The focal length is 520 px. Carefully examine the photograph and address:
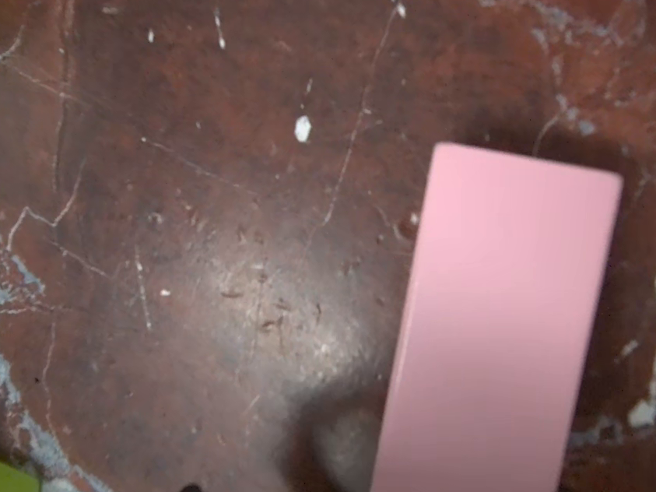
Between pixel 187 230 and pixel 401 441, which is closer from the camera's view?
pixel 401 441

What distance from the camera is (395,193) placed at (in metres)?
0.10

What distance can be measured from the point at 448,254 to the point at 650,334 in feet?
0.13

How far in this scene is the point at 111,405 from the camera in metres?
0.14

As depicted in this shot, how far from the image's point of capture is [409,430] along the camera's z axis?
0.09 m

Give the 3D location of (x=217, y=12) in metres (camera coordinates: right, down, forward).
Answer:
(-0.024, -0.049, 0.116)

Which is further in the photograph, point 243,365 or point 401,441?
point 243,365

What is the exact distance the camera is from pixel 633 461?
3.59 inches

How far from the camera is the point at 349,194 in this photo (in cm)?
10.8

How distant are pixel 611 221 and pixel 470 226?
2.1cm

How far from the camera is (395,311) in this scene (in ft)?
0.35

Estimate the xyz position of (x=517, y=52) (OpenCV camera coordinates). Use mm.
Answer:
(35, -34, 93)

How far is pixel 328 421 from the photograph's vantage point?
0.11m

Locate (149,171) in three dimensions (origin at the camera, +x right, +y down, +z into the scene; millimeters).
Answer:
(-41, -17, 126)

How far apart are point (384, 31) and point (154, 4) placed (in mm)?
57

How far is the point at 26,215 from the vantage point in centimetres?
14.1

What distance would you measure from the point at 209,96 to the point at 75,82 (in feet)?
0.13

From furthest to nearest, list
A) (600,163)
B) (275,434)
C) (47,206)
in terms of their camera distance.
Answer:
(47,206), (275,434), (600,163)

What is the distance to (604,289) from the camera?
91 millimetres

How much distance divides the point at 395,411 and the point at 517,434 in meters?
0.02

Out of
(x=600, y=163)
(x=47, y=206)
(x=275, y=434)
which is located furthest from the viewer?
(x=47, y=206)

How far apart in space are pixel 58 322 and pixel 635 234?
0.13 metres

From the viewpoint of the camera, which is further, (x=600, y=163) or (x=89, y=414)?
(x=89, y=414)
